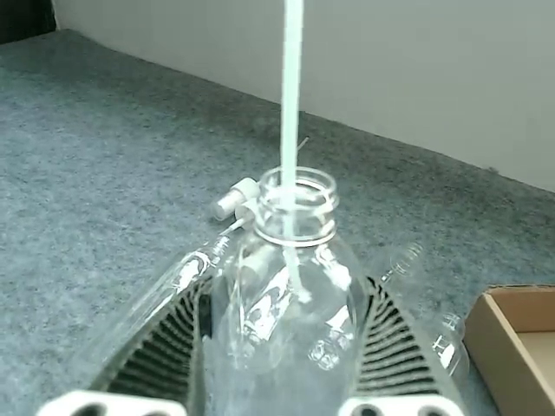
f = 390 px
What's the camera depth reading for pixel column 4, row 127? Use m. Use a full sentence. The z-distance from the camera to pixel column 4, row 127 is 0.391 meters.
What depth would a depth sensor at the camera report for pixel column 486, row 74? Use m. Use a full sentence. Pixel column 486, row 74 lies at roughly 0.385 meters from the camera.
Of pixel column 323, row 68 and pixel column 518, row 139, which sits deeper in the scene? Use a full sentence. Checking pixel column 323, row 68 against pixel column 518, row 139, the farther from the camera turns out to be pixel column 323, row 68.
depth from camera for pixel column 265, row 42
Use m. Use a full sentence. The z-distance from the camera to pixel column 265, row 42 is 0.481 meters.
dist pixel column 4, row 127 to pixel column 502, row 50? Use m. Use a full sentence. In the real scene, pixel column 4, row 127 and pixel column 502, row 50 are separated by 0.490 meters, point to point.
